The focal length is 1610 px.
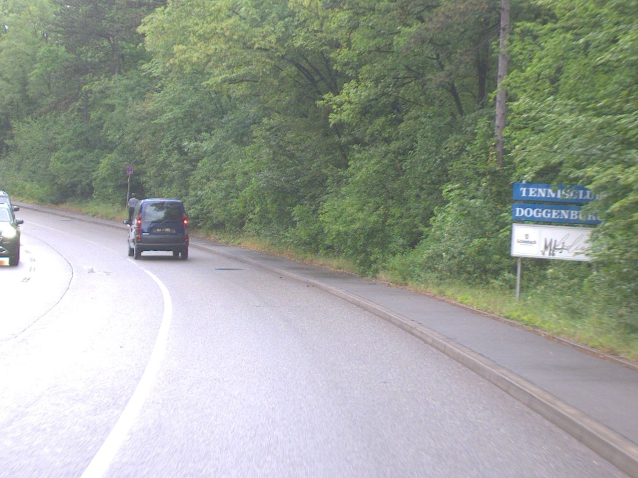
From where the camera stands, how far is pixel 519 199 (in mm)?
30286

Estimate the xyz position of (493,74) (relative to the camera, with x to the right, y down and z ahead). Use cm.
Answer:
(377, -354, 3480)

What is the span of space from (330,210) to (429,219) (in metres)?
10.9

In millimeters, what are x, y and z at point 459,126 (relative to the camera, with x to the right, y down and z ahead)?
(2932, -2343, 33585)

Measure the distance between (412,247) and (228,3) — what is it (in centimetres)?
1007

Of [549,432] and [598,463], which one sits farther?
[549,432]

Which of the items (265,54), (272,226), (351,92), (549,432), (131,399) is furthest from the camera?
(272,226)

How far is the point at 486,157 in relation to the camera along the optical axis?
105 feet

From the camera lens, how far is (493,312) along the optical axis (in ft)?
78.4

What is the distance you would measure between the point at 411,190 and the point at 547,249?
13.2 m

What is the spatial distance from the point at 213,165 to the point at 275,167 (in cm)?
946

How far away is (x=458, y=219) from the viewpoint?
102ft

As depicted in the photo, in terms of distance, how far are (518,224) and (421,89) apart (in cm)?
1164

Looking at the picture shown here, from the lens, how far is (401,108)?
42.3 metres

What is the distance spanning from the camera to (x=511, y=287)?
90.2 feet

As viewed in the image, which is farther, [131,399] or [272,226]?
[272,226]

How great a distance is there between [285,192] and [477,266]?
68.3 feet

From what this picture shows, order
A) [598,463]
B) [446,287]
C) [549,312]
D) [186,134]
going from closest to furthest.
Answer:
[598,463], [549,312], [446,287], [186,134]

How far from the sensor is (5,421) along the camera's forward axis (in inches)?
466

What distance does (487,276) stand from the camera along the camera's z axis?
29436mm

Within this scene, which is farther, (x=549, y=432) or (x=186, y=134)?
(x=186, y=134)

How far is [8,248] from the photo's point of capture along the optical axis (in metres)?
42.7

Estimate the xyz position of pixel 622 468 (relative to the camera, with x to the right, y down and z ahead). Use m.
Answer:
(1.88, 1.42, 9.96)
